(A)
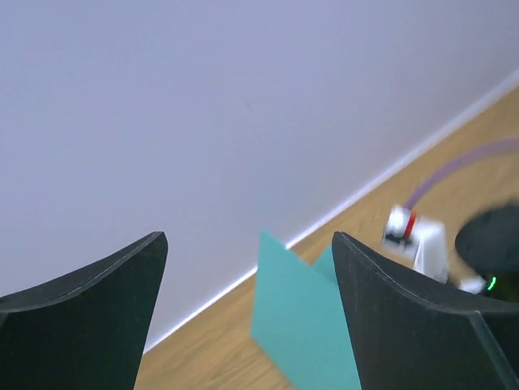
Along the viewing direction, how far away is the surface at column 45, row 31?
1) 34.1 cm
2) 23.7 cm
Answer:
1)
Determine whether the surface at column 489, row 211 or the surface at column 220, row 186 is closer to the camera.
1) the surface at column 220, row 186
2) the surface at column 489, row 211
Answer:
2)
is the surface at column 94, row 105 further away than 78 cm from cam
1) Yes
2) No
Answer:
2)
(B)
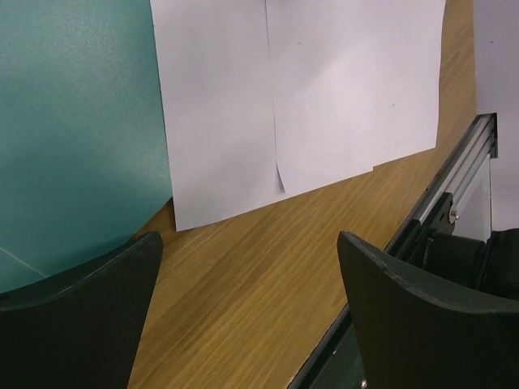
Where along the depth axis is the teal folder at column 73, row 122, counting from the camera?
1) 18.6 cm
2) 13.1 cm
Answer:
2)
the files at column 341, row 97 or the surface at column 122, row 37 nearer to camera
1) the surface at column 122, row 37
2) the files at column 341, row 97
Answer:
1)
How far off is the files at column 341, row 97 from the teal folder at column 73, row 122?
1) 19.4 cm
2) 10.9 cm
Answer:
1)
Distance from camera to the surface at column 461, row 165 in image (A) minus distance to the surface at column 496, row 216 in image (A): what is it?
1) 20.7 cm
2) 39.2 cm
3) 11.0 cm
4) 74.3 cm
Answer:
2)
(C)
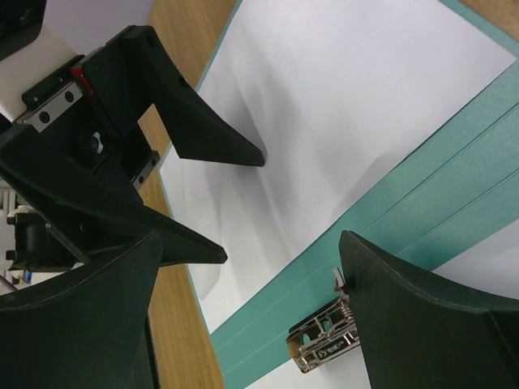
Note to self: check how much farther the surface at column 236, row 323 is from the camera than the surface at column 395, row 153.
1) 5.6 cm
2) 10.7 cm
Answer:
2)
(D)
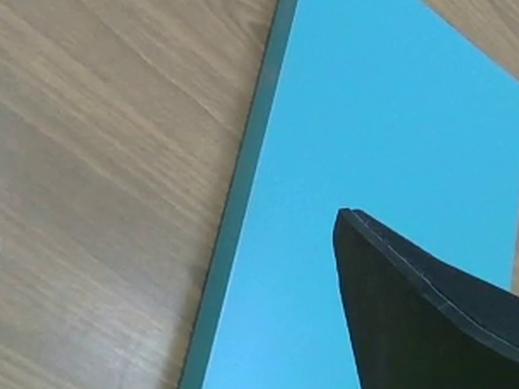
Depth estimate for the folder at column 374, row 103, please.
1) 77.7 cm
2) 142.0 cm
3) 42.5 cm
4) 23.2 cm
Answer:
3)
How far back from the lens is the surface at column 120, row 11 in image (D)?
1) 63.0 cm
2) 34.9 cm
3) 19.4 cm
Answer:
2)
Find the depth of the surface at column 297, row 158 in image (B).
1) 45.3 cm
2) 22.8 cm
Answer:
2)
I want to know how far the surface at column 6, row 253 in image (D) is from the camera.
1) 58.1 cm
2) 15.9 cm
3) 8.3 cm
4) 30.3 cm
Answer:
4)
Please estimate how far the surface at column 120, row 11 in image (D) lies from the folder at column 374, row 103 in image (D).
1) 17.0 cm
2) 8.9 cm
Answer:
1)
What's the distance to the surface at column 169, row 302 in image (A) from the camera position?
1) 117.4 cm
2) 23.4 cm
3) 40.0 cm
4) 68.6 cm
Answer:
4)
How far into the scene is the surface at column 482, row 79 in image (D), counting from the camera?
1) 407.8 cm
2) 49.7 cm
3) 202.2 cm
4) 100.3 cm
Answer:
2)
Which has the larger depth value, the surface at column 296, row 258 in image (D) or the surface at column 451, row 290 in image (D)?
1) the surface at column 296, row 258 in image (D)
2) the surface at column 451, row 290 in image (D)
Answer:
1)
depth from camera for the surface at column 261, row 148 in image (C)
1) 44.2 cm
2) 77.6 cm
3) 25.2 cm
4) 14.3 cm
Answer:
3)
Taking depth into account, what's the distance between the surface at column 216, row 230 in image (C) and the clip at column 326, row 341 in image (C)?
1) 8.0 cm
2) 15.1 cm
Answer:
2)
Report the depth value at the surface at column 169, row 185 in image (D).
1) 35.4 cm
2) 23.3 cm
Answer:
1)
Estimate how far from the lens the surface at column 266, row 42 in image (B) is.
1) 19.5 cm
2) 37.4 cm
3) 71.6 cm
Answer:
1)
